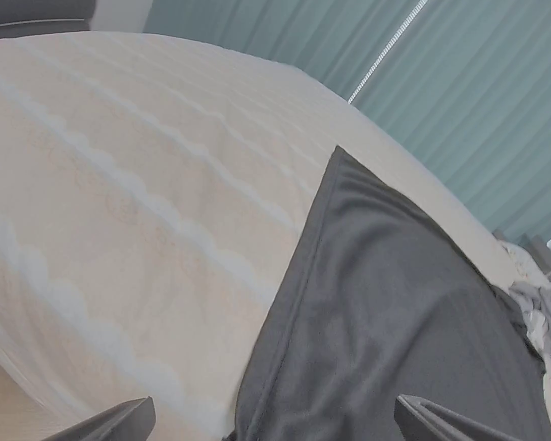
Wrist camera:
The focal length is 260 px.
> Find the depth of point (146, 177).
About 16.5 centimeters.
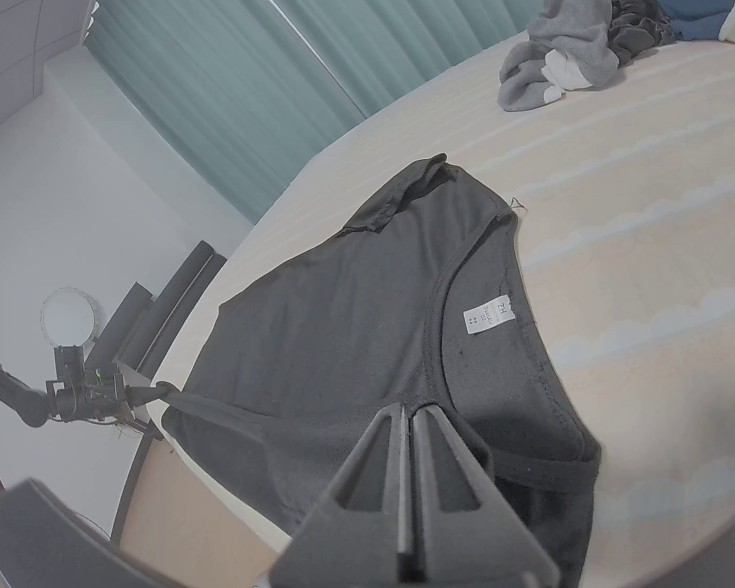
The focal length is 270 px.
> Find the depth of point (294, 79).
About 139.7 centimeters.
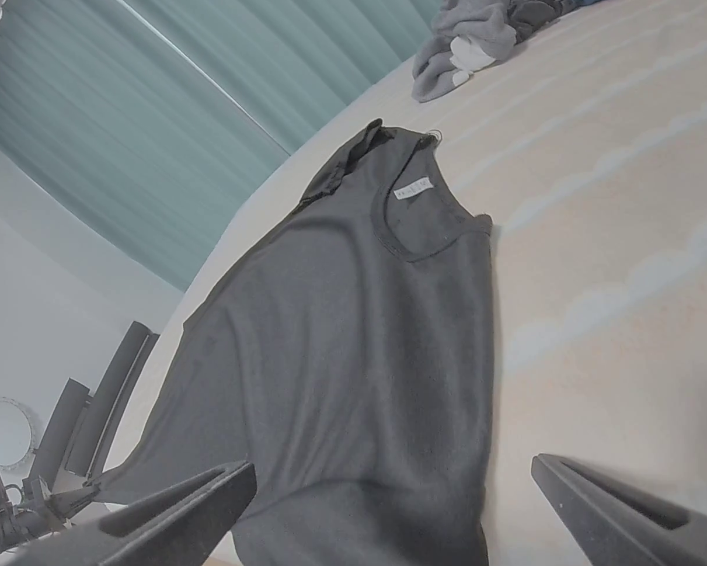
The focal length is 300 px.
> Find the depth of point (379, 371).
About 14.8 centimeters.
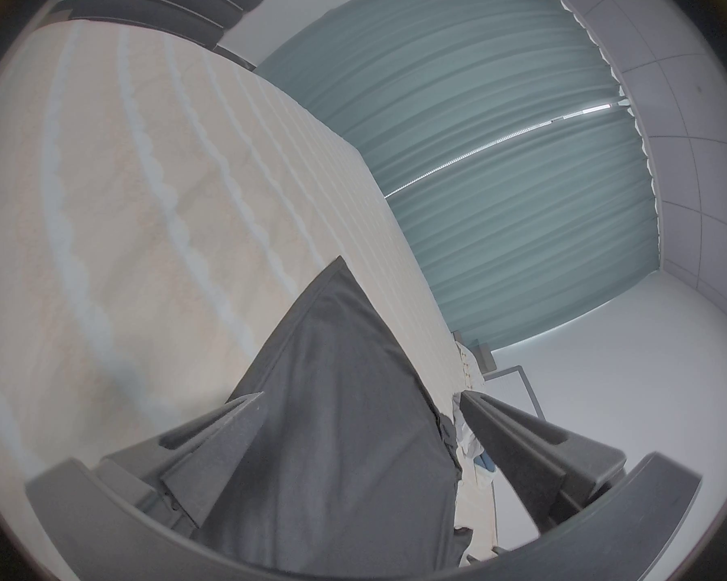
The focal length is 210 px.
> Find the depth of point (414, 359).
About 45.9 centimeters.
